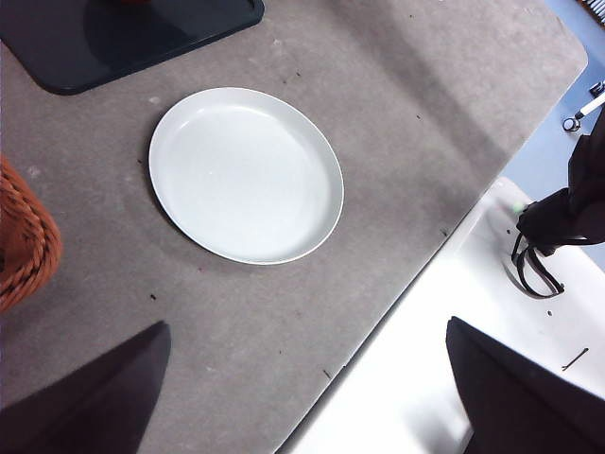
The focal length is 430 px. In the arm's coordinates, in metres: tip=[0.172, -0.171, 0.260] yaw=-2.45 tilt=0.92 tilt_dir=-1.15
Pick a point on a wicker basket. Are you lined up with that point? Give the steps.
Wicker basket: pixel (30, 238)
Going straight down, the gripper lands at: (202, 418)
Offset right in the picture: about -0.125 m
Offset up in the picture: about 0.092 m
Picture right, in the arm's axes = (cos(yaw), sin(yaw)) = (cos(-2.45), sin(-2.45)) = (-0.770, -0.638)
Picture up, in the arm's axes = (-sin(yaw), cos(yaw)) = (0.638, -0.770)
Move = offset right * picture right + offset up * picture up = -0.125 * (-0.770, -0.638) + 0.092 * (0.638, -0.770) = (0.155, 0.009) m
New position = tip + move = (0.172, -0.171) + (0.155, 0.009) = (0.327, -0.162) m
Distance to move = sqrt(0.155^2 + 0.009^2) = 0.155 m
Lined up (within 0.02 m)? 0.155 >= 0.02, so no
